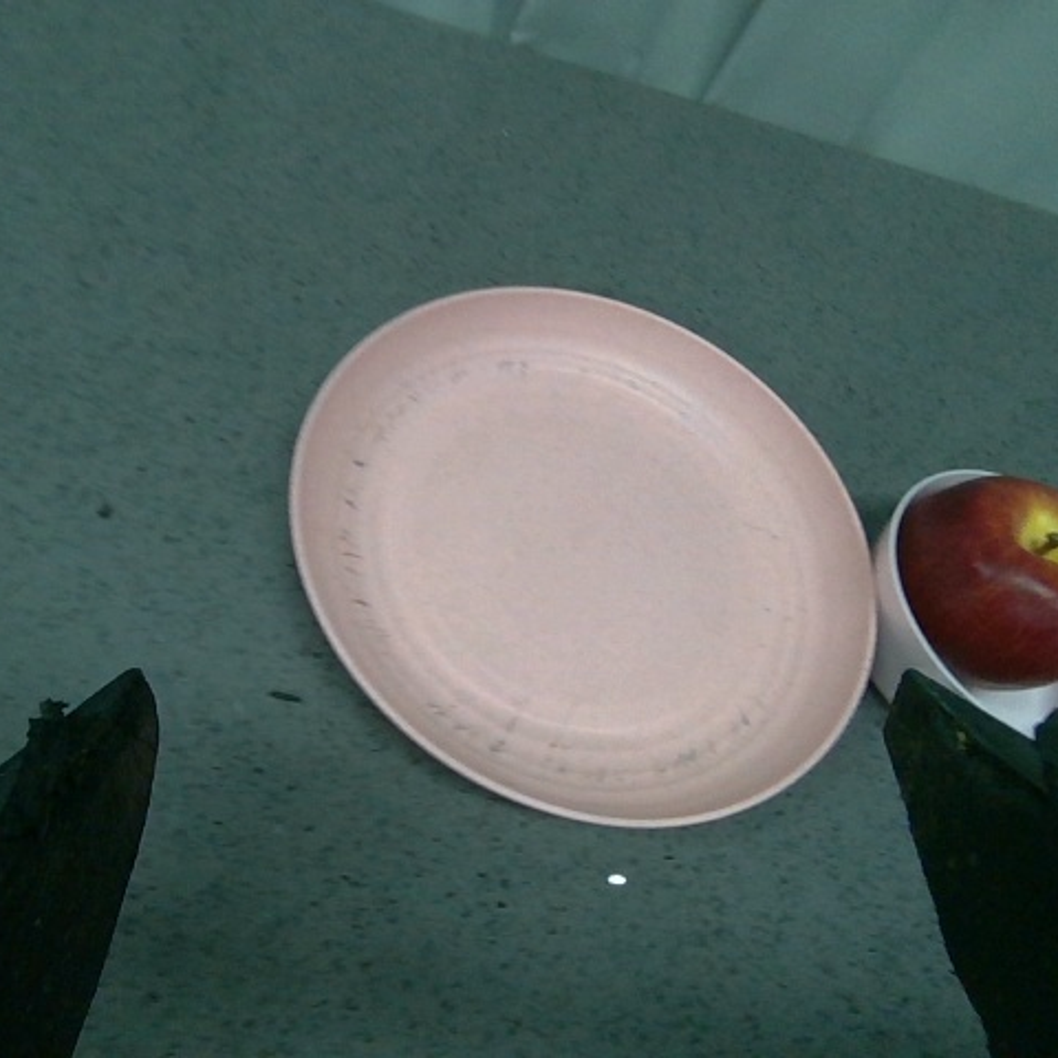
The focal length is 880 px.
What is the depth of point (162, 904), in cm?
25.9
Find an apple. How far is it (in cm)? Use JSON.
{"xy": [1012, 578], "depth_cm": 30.5}
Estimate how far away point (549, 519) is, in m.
0.350
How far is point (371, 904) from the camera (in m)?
0.271
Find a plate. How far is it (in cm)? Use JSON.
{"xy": [578, 554], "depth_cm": 34.5}
